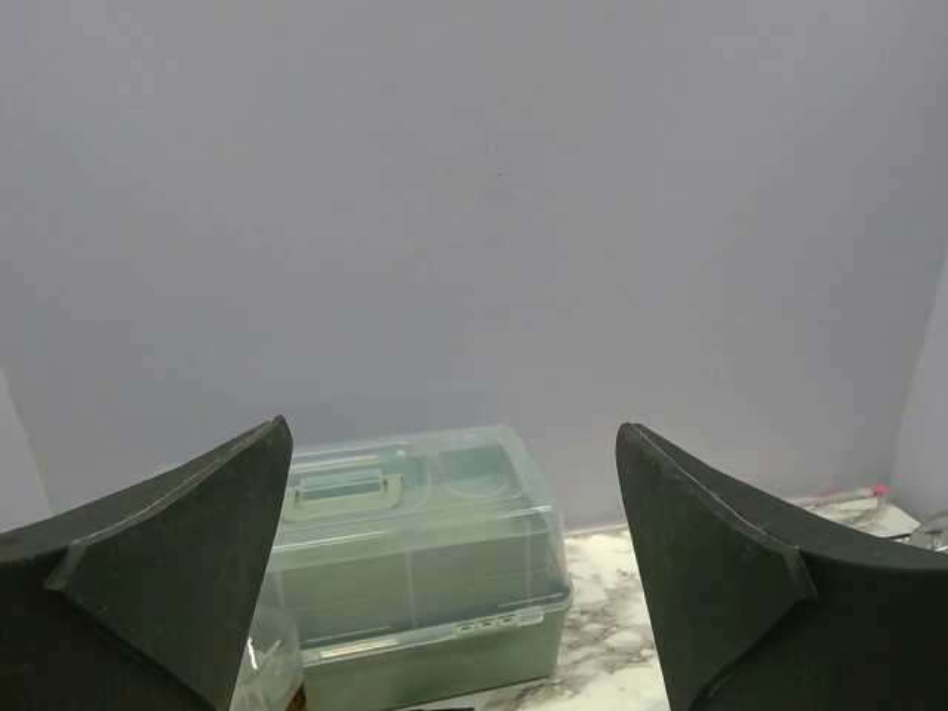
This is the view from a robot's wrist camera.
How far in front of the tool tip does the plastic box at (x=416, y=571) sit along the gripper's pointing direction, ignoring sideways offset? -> ~107 millimeters
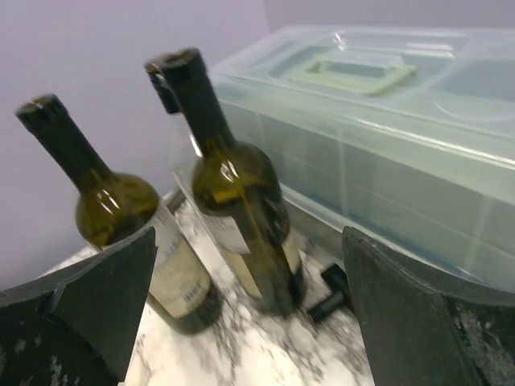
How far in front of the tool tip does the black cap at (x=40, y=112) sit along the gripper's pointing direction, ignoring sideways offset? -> ~99 millimeters
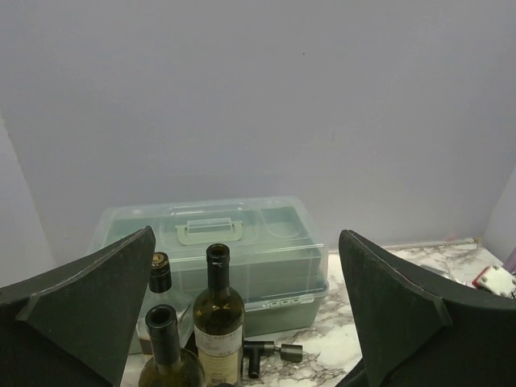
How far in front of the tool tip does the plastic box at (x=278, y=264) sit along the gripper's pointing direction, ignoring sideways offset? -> ~175 millimeters
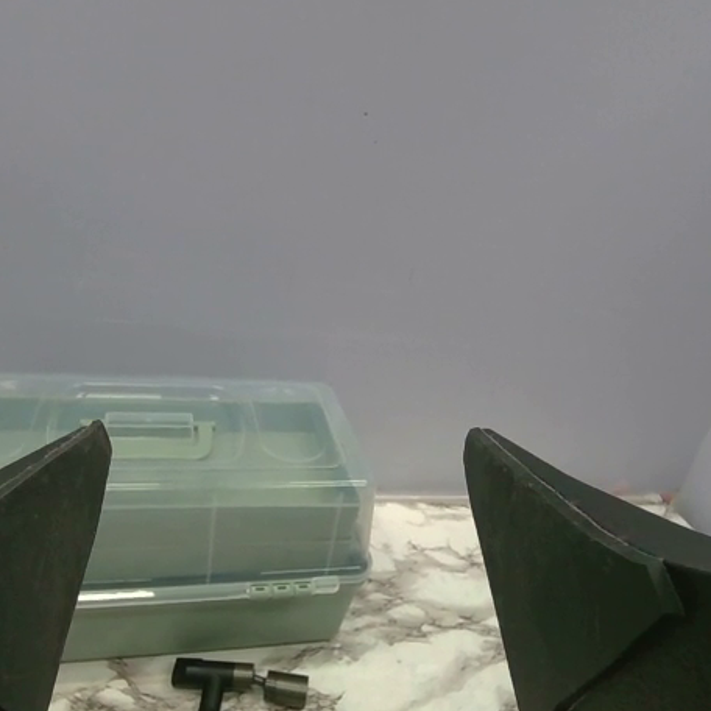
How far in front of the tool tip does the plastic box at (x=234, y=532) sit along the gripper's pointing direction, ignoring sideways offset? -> ~146 millimeters
